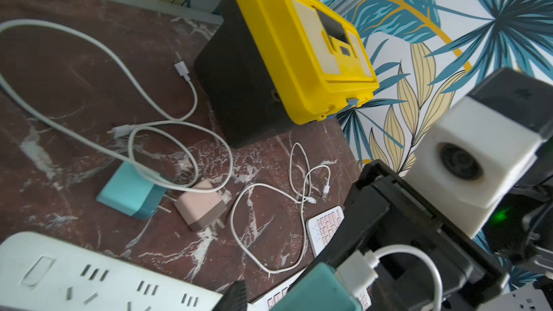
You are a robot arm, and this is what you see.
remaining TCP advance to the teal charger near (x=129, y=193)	0.113 m
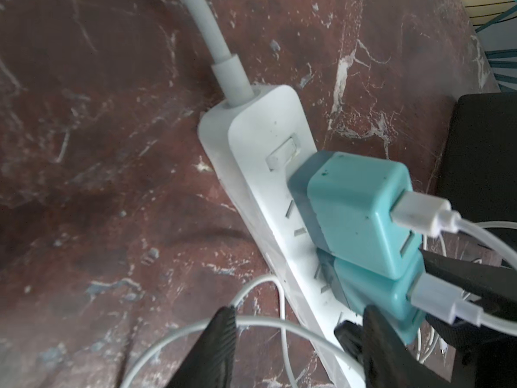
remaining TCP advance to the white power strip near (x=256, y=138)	0.044 m
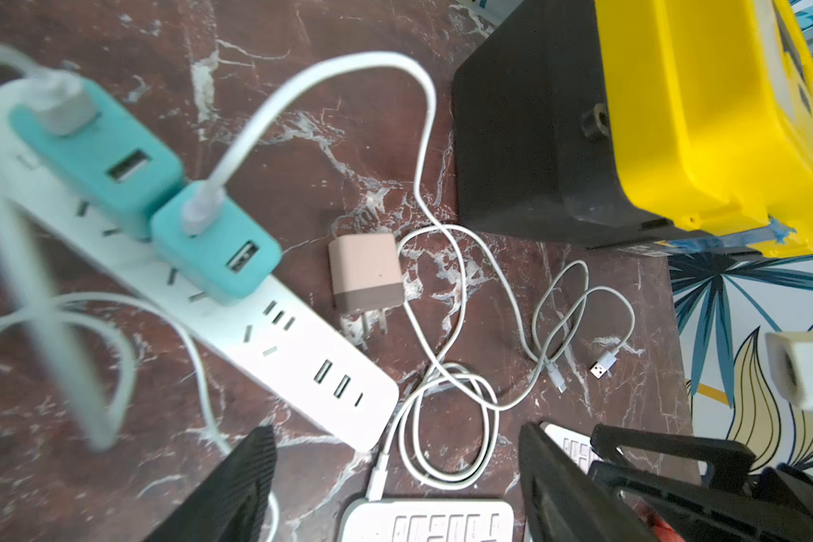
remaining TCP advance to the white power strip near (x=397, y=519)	0.049 m
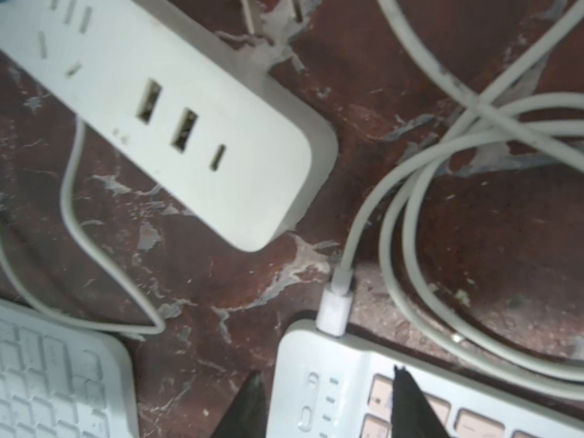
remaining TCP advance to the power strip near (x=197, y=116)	0.036 m
